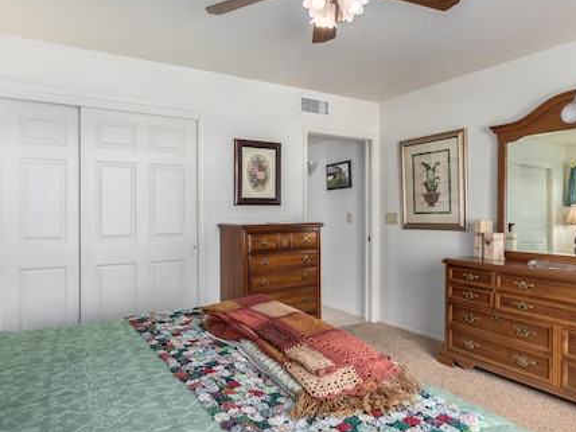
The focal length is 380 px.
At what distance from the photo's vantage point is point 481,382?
295cm

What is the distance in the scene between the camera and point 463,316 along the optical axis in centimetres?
320

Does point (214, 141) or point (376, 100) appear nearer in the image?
point (214, 141)

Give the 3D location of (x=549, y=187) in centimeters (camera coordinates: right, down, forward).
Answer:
(200, -22, 313)

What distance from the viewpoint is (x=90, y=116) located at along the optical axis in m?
2.85

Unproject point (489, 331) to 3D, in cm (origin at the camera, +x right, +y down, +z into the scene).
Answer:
(149, 86, 303)

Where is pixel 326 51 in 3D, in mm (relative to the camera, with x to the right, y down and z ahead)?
(283, -1267, 2971)

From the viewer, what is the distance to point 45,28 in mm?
2457

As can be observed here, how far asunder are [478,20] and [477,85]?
1105 millimetres

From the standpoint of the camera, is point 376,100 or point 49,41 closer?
point 49,41

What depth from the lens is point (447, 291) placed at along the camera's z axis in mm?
3332

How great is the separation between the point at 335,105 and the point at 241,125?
1167 mm

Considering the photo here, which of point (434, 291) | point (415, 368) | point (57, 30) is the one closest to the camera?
point (57, 30)

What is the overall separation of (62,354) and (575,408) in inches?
117

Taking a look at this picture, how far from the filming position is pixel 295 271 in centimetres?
336

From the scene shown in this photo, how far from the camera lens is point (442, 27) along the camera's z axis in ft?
8.68

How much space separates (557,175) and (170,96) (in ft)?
10.3

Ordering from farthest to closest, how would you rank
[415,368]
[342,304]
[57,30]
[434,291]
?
[342,304] → [434,291] → [415,368] → [57,30]

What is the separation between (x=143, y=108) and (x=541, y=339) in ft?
11.0

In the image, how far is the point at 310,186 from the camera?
217 inches

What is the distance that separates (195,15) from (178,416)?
2.28 meters

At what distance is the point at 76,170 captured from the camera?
9.21 ft
